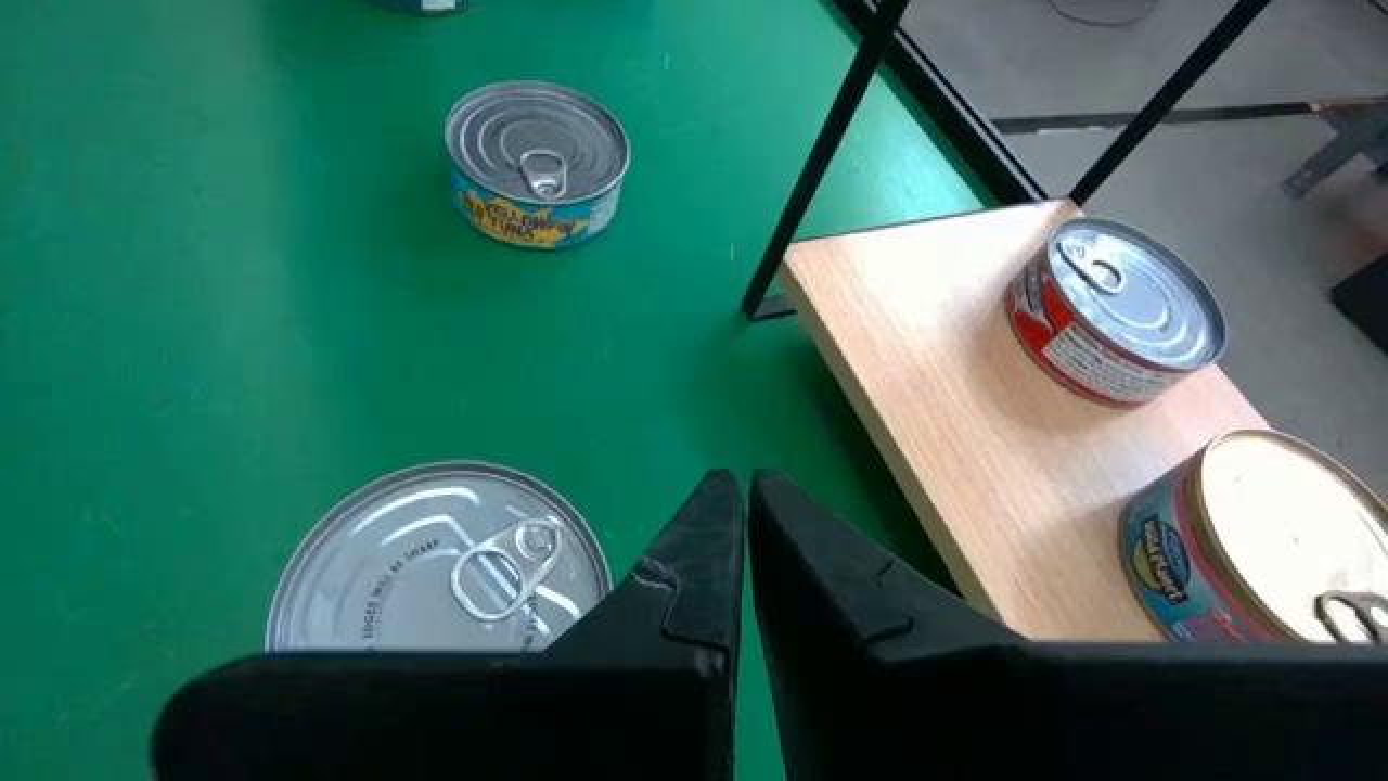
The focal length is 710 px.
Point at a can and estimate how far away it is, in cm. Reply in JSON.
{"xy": [450, 562], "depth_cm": 19.2}
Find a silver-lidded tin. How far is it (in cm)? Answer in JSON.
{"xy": [1115, 313], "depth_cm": 29.5}
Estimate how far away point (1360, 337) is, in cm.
193.2
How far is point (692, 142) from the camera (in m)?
0.410
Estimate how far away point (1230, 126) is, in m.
2.452
